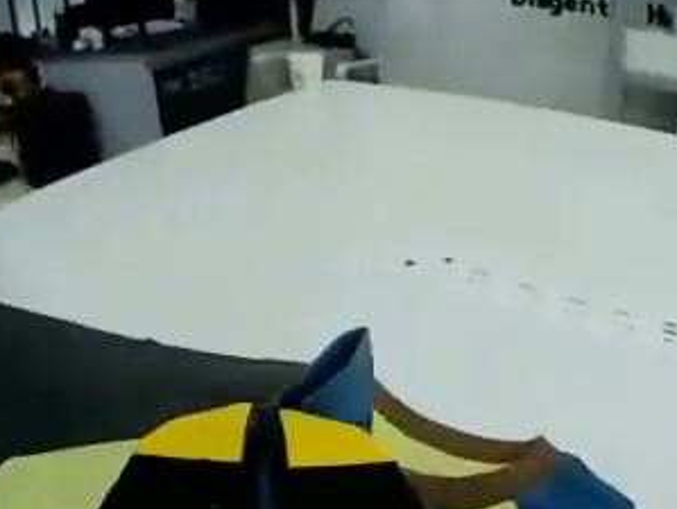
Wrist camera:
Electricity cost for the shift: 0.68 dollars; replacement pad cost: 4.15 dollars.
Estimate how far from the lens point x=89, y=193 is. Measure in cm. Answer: It's 53.3 centimetres away.
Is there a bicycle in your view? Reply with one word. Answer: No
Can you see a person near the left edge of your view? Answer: Yes, there is a person in dark clothing near the left edge.
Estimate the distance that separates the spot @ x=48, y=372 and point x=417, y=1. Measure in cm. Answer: It comes to 237.2 centimetres.
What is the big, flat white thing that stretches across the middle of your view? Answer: It is a white tabletop.
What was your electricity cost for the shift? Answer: The electricity cost for the shift was 0.68 dollars.
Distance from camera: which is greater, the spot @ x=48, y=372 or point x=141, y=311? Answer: That would be point x=141, y=311.
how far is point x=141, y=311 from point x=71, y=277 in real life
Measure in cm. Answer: ~9.6 centimetres
